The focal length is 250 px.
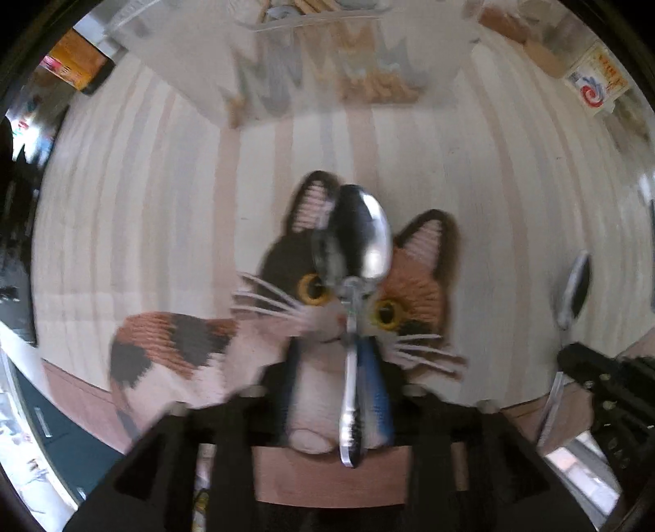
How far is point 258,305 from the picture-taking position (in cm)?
17.1

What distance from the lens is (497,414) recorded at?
6.3 cm

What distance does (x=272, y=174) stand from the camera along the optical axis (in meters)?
0.17

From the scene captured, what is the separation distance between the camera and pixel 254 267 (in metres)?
0.17

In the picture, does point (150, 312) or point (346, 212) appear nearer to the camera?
point (346, 212)

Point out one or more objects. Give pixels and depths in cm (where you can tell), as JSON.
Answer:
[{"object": "cat-shaped mat", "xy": [286, 319], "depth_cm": 16.9}, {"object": "clear ribbed plastic tray", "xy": [336, 61]}, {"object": "steel spoon", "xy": [356, 242], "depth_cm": 15.6}]

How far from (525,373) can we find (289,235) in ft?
0.73

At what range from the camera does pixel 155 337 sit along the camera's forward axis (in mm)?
183

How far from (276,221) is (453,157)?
0.14 metres

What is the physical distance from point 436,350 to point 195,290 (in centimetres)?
18.4

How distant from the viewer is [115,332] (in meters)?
0.19

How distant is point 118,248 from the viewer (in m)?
0.19

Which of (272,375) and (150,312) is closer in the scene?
(272,375)

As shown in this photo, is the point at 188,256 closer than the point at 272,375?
No

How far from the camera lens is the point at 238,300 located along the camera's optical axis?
0.17 m

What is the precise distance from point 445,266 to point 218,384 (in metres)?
0.19

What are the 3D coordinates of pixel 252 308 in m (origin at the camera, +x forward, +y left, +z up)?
(0.171, 0.052, -0.021)

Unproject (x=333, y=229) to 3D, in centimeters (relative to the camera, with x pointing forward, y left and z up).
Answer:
(15.9, -0.4, 3.2)
